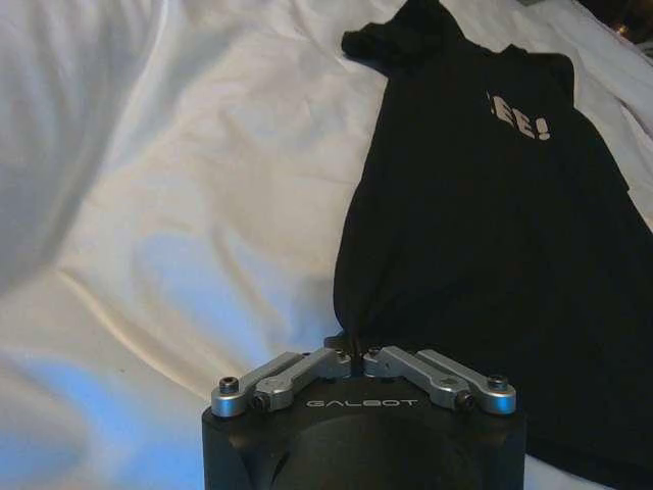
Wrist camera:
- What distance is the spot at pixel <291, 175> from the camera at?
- approx. 287mm
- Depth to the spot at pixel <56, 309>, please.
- approx. 189mm
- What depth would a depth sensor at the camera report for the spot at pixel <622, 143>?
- approx. 733mm
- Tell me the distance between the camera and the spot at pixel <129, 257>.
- approx. 218mm
